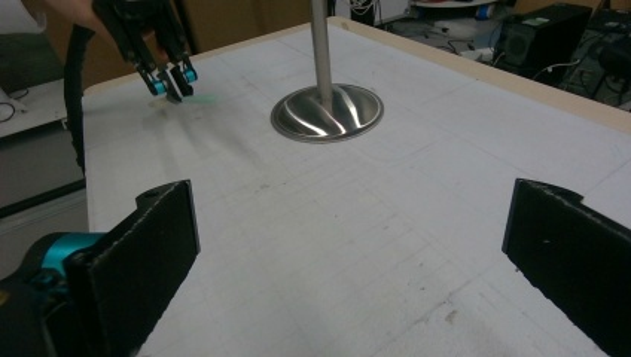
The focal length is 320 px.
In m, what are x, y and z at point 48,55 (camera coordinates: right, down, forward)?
(-1.808, -0.826, 2.172)

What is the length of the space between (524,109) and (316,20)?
26.6 centimetres

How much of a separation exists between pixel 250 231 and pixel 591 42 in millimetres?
1727

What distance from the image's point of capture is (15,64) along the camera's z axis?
2.13 m

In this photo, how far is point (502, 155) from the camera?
0.32 m

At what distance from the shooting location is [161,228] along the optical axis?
72 millimetres

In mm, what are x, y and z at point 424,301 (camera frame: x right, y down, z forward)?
(74, 84, 219)

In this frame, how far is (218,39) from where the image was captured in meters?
1.77

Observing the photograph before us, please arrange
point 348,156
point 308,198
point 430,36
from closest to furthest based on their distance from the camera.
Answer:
point 308,198, point 348,156, point 430,36

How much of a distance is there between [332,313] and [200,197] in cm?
17.9

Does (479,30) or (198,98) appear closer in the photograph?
(198,98)

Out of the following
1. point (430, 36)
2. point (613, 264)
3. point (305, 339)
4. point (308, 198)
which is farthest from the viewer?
point (430, 36)

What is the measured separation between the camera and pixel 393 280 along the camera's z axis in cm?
23.3

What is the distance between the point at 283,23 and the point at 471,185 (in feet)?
6.09

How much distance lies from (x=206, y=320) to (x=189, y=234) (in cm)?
17.0

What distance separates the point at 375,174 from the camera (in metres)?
0.32

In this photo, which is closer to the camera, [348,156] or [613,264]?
[613,264]

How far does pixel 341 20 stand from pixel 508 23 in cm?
113.1

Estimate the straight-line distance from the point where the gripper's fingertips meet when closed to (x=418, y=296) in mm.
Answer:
147

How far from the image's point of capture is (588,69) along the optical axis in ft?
4.50

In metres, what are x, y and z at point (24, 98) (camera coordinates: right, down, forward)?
(-1.782, -0.483, 1.966)

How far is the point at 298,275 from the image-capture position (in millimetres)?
244

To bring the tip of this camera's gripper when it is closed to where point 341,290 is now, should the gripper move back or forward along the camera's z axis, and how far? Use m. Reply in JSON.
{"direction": "forward", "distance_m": 0.118}

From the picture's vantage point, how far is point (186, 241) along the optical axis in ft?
0.27

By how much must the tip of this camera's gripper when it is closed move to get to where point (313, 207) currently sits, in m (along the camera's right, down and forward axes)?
(-0.011, 0.021, 0.184)

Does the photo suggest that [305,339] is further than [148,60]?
No

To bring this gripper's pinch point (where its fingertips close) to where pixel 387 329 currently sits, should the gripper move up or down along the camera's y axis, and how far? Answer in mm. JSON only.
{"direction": "down", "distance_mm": 91}
